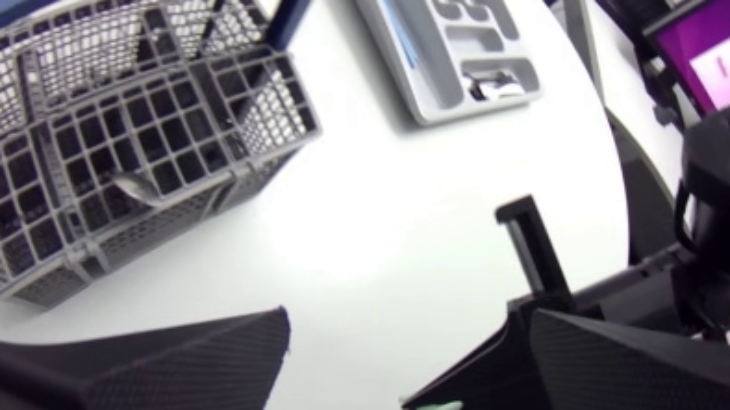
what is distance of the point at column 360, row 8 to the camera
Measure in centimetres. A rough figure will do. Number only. 47
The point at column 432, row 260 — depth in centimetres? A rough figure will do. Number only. 43
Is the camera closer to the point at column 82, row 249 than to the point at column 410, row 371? yes
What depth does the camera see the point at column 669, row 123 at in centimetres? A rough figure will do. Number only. 102
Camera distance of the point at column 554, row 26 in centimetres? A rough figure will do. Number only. 78
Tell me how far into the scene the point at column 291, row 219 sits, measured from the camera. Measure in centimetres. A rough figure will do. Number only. 36
